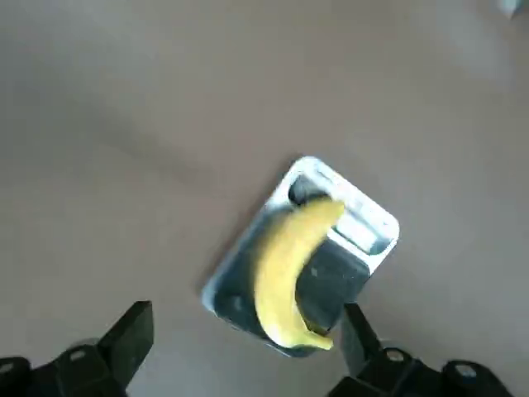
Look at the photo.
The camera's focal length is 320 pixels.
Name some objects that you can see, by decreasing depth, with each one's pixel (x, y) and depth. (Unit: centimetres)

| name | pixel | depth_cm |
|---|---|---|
| silver metal tray | [362, 238] | 36.4 |
| yellow banana | [285, 250] | 32.9 |

